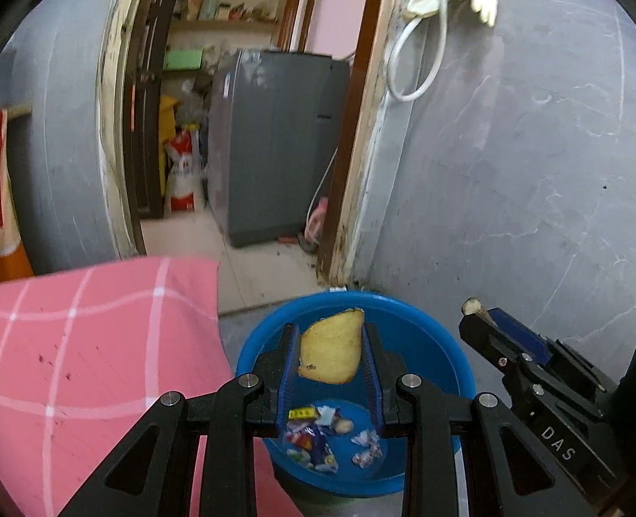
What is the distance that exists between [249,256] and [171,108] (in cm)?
95.5

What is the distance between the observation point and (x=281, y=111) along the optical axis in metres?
0.89

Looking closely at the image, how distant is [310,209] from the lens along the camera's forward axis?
3.921 feet

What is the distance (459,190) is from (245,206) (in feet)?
2.68

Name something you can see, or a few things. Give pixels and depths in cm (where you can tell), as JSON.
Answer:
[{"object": "blue basin", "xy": [448, 360], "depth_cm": 27.9}, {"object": "pink cloth", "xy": [91, 352]}]

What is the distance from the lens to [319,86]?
90.2cm

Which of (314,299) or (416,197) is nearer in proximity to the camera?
(314,299)

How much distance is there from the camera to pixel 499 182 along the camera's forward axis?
490 mm

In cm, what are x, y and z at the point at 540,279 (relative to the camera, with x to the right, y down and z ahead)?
(49.2, 4.3, 42.0)

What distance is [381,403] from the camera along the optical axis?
0.07 meters

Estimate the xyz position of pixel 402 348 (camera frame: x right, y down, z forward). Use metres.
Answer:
(0.123, 0.132, 0.352)

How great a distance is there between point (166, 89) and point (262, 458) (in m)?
1.67

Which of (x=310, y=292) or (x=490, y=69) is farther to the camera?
(x=310, y=292)

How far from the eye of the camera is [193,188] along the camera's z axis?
54.02 inches

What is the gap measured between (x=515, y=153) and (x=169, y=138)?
154.9cm

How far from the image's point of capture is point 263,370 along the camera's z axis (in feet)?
0.28

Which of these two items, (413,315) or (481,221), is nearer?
(413,315)

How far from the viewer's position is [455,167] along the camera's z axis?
1.958ft
